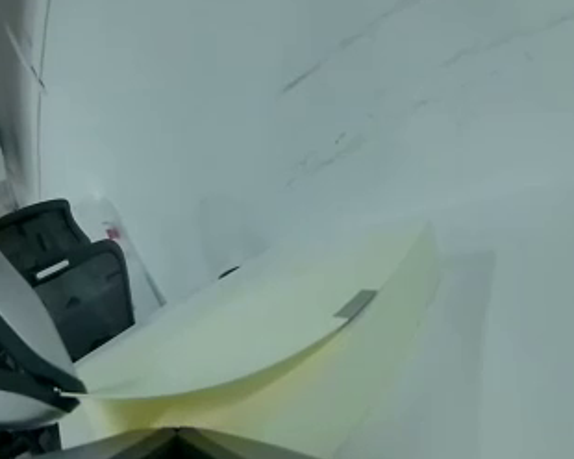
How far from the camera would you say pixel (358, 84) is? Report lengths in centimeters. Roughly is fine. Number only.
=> 51
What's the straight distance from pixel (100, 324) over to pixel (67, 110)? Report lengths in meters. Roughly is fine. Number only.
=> 1.25
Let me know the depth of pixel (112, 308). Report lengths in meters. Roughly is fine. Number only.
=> 0.71
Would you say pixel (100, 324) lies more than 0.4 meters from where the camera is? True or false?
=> true
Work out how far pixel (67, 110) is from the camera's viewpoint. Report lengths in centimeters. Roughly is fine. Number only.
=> 119
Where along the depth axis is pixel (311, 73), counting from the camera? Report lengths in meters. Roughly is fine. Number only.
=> 0.54
